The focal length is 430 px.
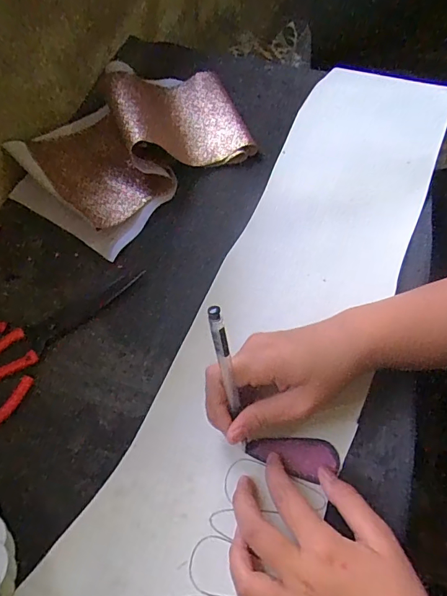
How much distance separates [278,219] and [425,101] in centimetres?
25.6

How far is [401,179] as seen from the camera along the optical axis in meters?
0.45

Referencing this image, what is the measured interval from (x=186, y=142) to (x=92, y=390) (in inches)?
11.45

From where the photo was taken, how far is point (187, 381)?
1.152ft

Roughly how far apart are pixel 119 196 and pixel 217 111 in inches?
6.30

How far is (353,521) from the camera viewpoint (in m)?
0.29

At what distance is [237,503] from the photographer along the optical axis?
297 millimetres

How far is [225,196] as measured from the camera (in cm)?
46.4

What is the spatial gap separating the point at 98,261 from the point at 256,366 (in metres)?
0.22

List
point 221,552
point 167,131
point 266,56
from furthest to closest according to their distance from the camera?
point 266,56 → point 167,131 → point 221,552

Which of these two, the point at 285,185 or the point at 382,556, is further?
the point at 285,185

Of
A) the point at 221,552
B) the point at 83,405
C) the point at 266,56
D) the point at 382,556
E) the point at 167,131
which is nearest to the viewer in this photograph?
the point at 382,556

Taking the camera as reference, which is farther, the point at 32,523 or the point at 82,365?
the point at 82,365

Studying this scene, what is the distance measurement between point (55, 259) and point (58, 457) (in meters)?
0.19

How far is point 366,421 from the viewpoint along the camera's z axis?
0.34m

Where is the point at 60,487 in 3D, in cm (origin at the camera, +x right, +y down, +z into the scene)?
(-12.2, 14.1, 33.2)

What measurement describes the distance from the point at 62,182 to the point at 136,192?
3.08 inches

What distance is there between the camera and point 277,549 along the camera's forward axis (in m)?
0.27

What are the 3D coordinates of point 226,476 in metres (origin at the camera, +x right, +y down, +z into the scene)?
(0.003, 0.133, 0.327)

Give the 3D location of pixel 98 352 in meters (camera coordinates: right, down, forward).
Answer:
(-0.110, 0.047, 0.382)

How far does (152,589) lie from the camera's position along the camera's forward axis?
29.5 cm

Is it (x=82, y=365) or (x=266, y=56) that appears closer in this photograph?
(x=82, y=365)

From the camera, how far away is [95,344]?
0.39 m
